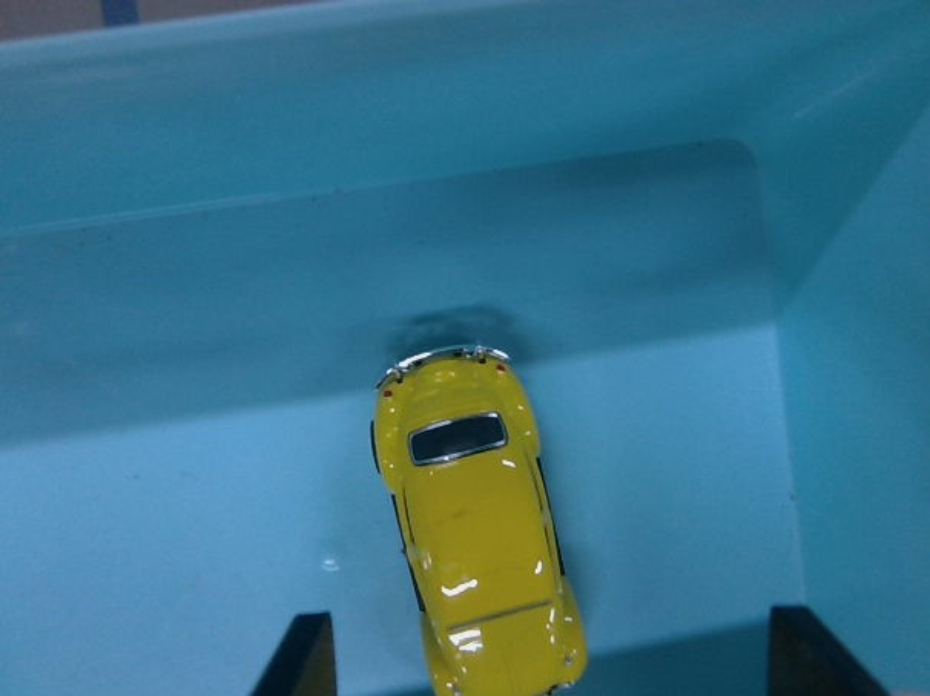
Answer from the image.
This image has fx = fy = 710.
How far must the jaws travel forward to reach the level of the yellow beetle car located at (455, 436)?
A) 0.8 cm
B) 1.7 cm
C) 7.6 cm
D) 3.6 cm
D) 3.6 cm
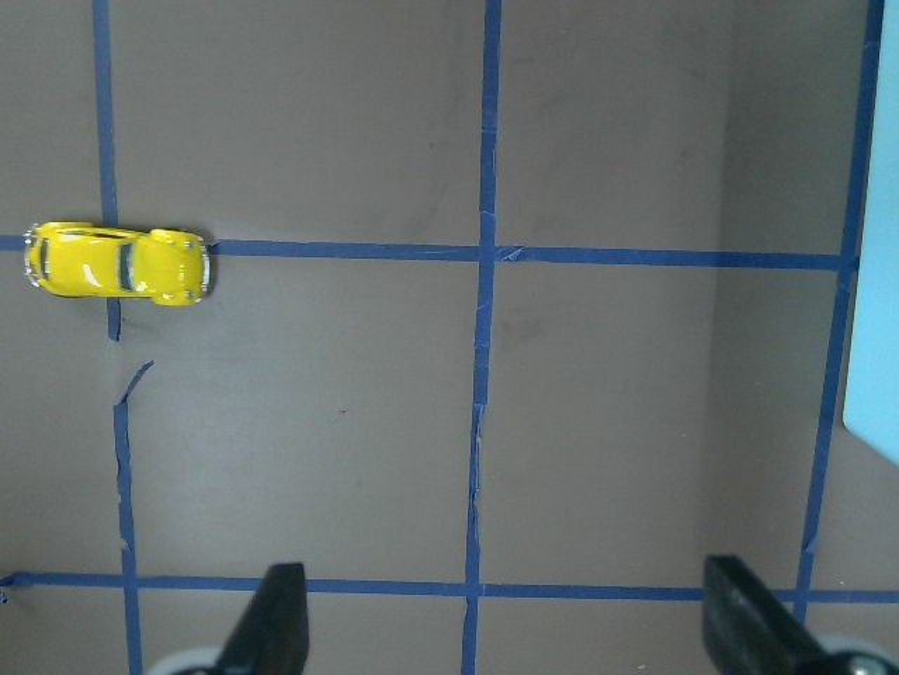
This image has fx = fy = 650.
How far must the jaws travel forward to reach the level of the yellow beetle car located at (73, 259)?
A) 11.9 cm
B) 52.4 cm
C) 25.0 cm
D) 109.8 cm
C) 25.0 cm
